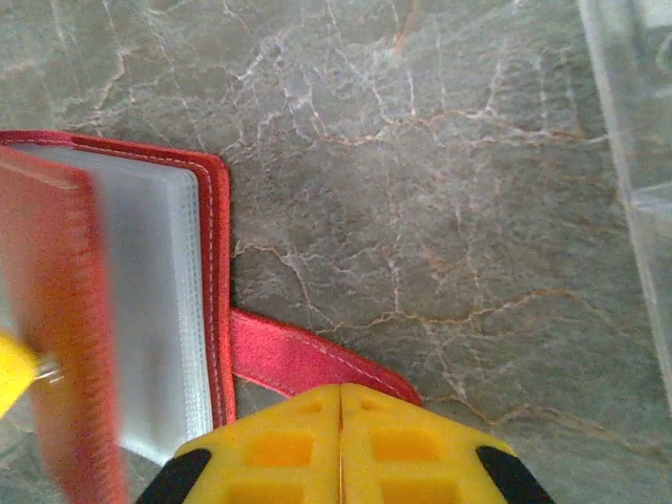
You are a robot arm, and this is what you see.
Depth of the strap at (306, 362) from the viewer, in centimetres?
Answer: Approx. 10.1 cm.
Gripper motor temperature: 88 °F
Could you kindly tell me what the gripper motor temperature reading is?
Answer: The gripper motor temperature is 88 °F.
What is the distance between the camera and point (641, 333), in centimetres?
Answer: Approx. 7.1 cm.
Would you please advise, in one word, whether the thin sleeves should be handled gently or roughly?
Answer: Gently
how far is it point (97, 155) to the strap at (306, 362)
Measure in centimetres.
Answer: Approx. 7.5 cm.
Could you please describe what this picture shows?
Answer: A partly open red wallet-like holder with clear plastic sleeves and a strap lies on a veined grey-green surface, with yellow gripper fingers at the bottom and a clear plastic object along the right edge.
